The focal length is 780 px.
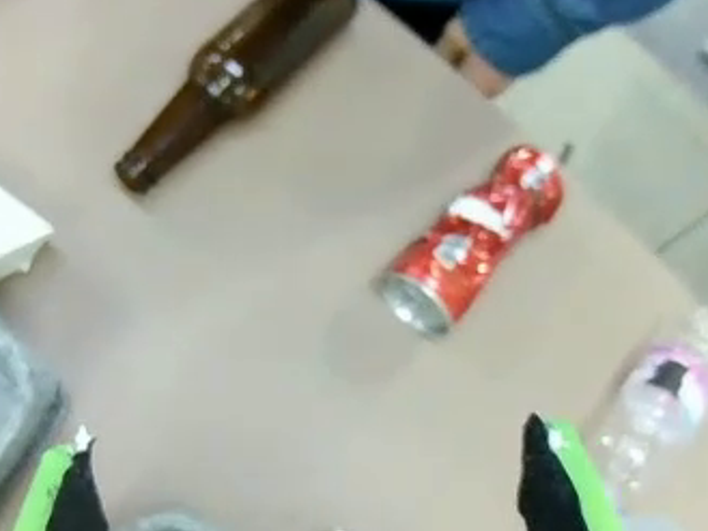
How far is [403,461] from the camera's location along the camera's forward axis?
453 millimetres

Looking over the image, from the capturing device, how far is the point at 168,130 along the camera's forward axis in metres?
0.43

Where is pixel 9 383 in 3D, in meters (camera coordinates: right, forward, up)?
(-0.179, 0.380, -0.062)

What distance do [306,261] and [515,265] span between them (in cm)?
14.1

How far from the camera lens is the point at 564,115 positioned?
1.86 meters

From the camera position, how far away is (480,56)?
2.028ft

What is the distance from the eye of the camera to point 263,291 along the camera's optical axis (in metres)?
0.46

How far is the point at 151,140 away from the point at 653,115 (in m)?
1.81

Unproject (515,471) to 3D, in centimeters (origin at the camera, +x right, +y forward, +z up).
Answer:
(10.2, 47.1, -12.7)

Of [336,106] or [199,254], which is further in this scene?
[336,106]

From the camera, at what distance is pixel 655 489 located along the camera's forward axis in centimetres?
49.8

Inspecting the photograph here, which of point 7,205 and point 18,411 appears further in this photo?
point 7,205

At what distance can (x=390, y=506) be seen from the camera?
17.45 inches

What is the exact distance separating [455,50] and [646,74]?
1580 mm

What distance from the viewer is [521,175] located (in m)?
0.47

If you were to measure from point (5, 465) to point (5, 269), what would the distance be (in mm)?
111

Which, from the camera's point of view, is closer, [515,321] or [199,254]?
[199,254]
